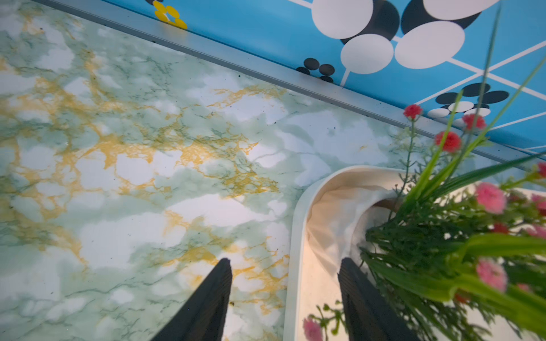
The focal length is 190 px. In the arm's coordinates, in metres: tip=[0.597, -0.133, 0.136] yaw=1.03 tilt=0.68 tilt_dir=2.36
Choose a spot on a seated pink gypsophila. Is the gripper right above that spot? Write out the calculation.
Seated pink gypsophila: pixel (428, 245)
Spot straight below the gripper: (262, 231)
Error right in the picture ≈ 0.081 m
Error up in the picture ≈ 0.008 m (as if seen from straight overhead; perspective puts the point's pixel below the landing spot)
Picture right, in the arm's axes = (cos(yaw), sin(yaw)) = (cos(1.03), sin(1.03)) = (0.515, 0.857)
Picture up, in the arm's axes = (-sin(yaw), cos(yaw)) = (-0.857, 0.515)
Move = error right × picture right + error up × picture up = 0.081 × (0.515, 0.857) + 0.008 × (-0.857, 0.515) = (0.035, 0.074) m
New position = tip + move = (0.597, -0.133) + (0.035, 0.074) = (0.632, -0.059) m
Distance to move = √(0.035² + 0.074²) = 0.082 m
Lined up (within 0.02 m)? 0.082 ≥ 0.02, so no
